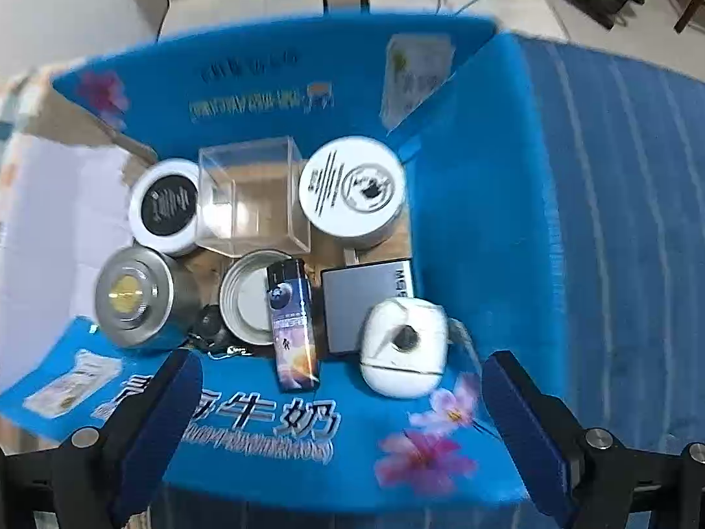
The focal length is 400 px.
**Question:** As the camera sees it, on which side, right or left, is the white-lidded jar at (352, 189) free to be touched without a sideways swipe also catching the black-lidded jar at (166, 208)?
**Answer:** Right

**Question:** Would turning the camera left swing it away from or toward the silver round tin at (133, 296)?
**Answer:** Toward

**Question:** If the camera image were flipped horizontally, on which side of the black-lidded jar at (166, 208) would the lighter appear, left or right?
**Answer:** Left

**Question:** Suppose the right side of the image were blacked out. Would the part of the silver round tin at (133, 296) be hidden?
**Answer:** No

